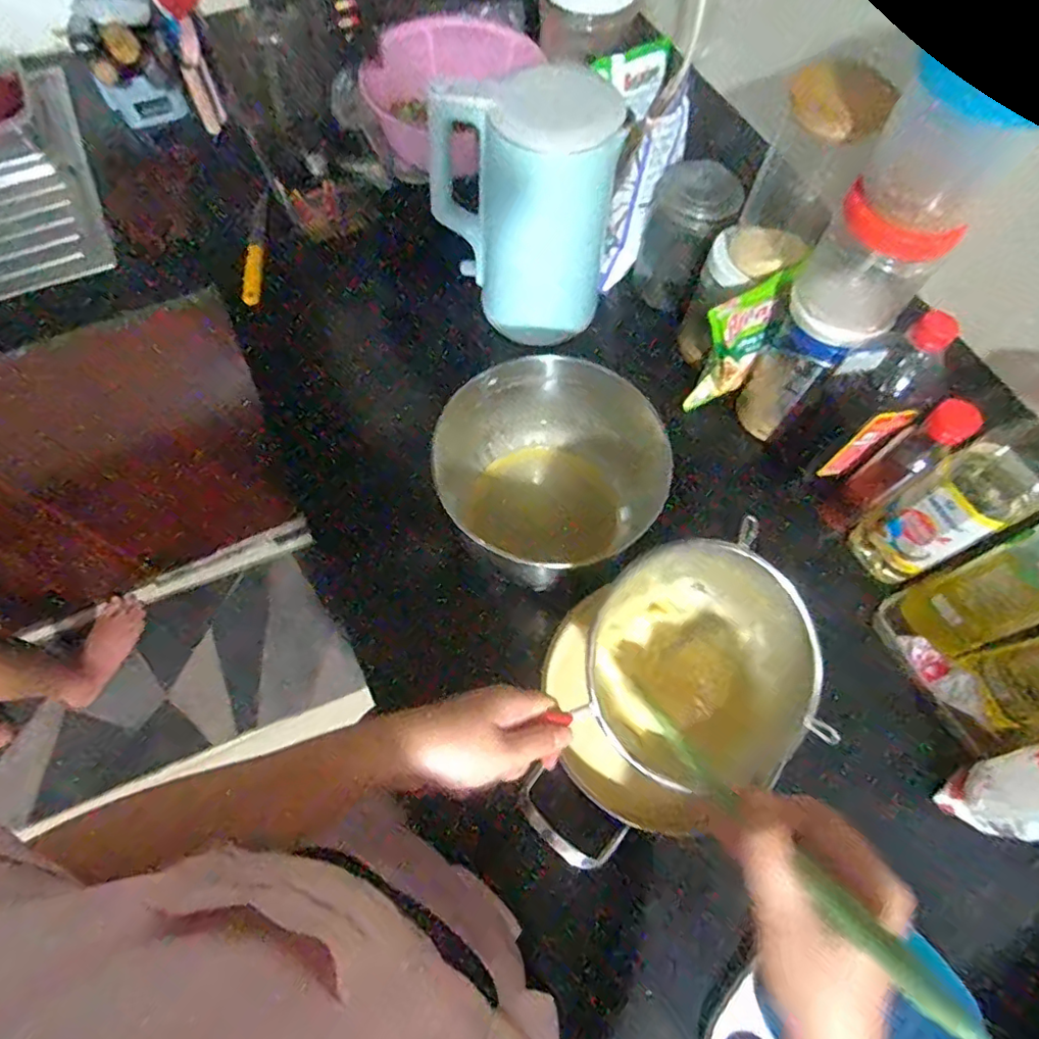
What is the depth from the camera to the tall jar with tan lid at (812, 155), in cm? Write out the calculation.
Edges: (861, 59), (741, 270)
Physical size parallel to the image plane ≈ 22.1 cm
Apparent size = √((861 - 741)² + (270 - 59)²) = 243 px
Focal length ≈ 590 px
Depth = focal length × physical size / apparent size = 590 × 22.1 / 243 = 53.7 cm
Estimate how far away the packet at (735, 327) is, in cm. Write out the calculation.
Edges: (802, 261), (684, 411)
Physical size parallel to the image plane ≈ 21.5 cm
Apparent size = √((802 - 684)² + (411 - 261)²) = 191 px
Depth = focal length × physical size / apparent size = 590 × 21.5 / 191 = 66.4 cm
